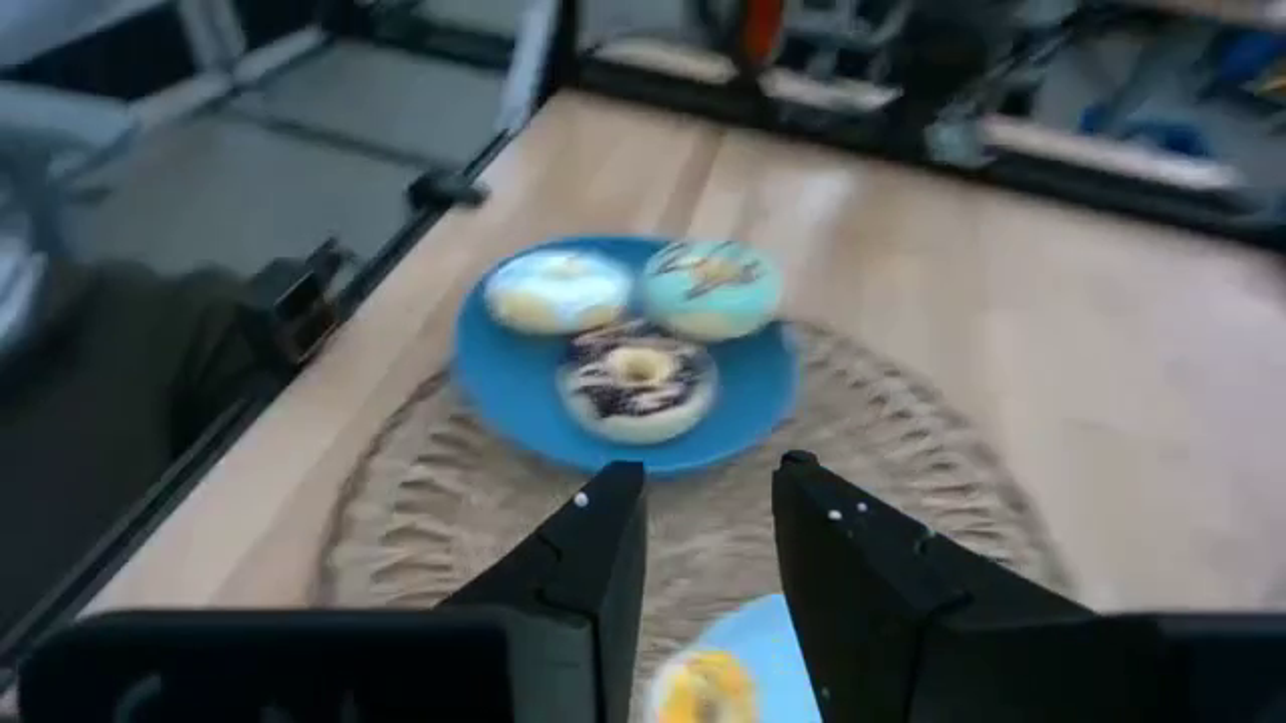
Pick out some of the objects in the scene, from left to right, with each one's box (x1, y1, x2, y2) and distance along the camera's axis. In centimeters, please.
woven round placemat: [315, 323, 1063, 681]; 32.3 cm
blue plate: [452, 237, 798, 476]; 36.3 cm
donut: [484, 249, 633, 333]; 35.9 cm
donut: [559, 319, 717, 444]; 34.4 cm
donut: [641, 241, 784, 341]; 36.7 cm
blue plate: [693, 594, 822, 723]; 27.9 cm

